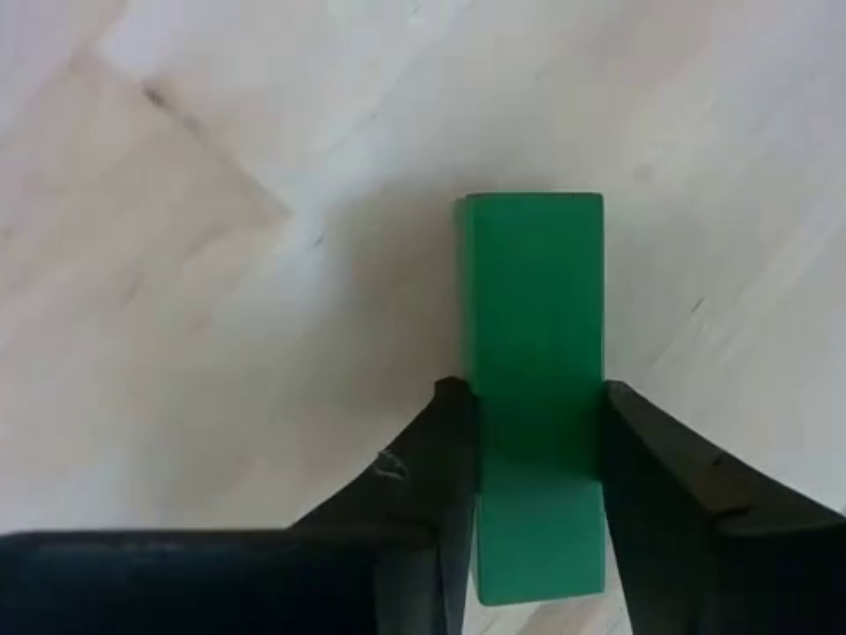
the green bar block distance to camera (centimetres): 9.5
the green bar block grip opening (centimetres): 2.1
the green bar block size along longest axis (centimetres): 7.2
